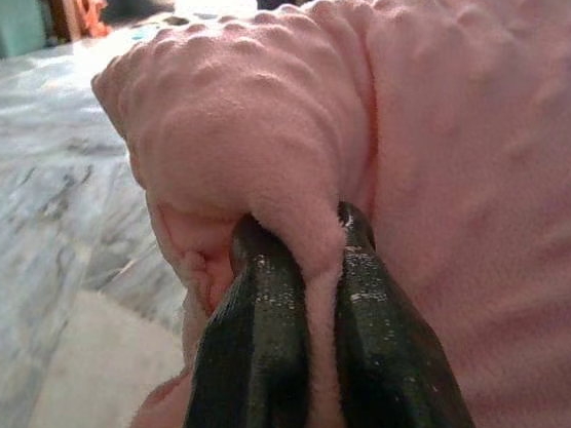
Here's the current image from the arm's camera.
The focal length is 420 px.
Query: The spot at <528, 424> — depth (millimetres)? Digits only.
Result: 81
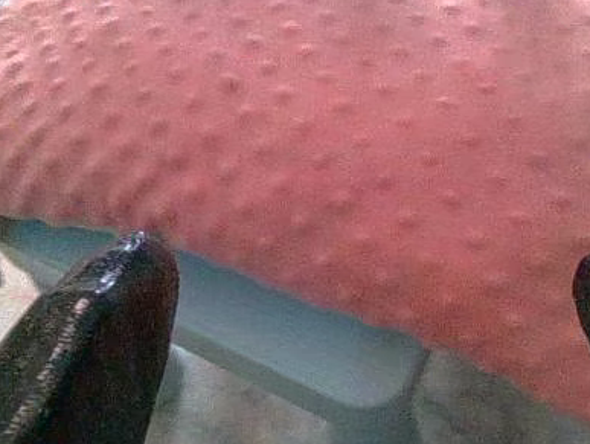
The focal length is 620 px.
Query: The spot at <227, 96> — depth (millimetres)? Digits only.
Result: 293
